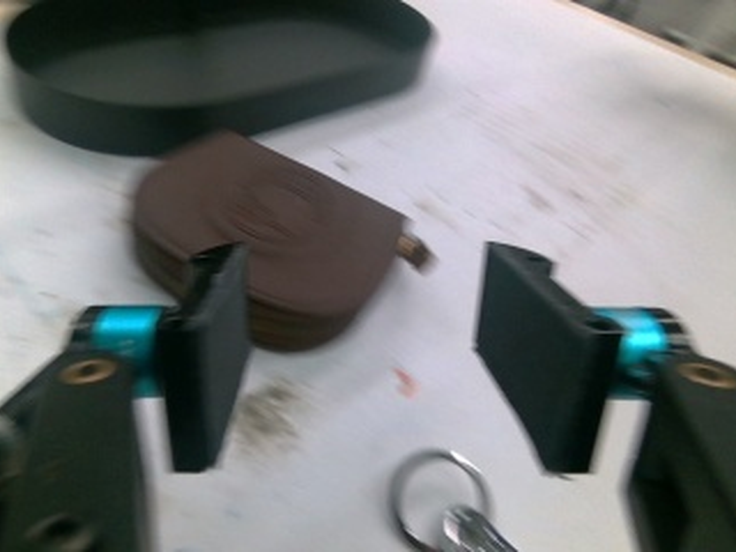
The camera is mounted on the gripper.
Question: Judging by depth only, is pixel <60, 274> nearer to the viewer than pixel <120, 334>? Return a boolean.
Answer: false

Question: Depth-wise, pixel <541, 373> or pixel <281, 479>: which comes first?
Answer: That would be pixel <541, 373>.

Question: Compute the norm of the vector from pixel <541, 373> to pixel <42, 113>.
Answer: 26.0cm or so.

Question: Say the depth of pixel <42, 113>.
Answer: Looks like 23.4cm.

Question: In this picture, how far from the camera is pixel <353, 470>?
Answer: 16.3cm or so.

